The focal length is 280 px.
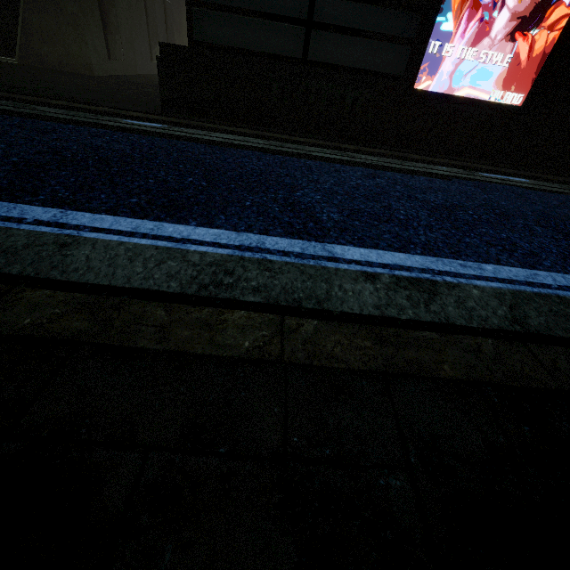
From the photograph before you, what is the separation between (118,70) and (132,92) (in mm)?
4448

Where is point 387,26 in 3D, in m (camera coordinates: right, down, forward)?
(1.71, -4.30, 4.74)

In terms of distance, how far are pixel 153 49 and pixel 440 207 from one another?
14.3 meters

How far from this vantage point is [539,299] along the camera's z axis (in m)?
1.87

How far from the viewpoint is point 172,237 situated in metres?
1.88

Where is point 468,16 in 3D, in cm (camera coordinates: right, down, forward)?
(283, -414, 439)

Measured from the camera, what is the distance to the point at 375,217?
2.62 m

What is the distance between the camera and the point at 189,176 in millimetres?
2830

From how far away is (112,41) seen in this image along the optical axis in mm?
9078

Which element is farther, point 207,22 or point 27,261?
point 207,22

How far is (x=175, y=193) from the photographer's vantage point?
2.45 meters

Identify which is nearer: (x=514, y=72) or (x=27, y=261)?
(x=27, y=261)

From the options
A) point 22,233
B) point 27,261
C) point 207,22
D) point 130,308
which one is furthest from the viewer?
point 207,22

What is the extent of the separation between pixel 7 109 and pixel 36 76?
4241 millimetres

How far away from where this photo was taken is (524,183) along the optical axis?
4.71 meters

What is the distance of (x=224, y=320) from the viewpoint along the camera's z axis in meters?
1.31

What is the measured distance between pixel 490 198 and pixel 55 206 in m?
4.62

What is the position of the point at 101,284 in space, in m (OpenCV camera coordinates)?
(-0.95, 0.00, 1.47)

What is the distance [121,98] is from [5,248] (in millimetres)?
5858

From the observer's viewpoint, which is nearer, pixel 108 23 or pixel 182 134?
pixel 182 134

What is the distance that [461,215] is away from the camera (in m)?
2.98

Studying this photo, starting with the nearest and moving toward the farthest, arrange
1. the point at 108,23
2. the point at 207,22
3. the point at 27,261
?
the point at 27,261
the point at 207,22
the point at 108,23

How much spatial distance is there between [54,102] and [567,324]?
7064 millimetres
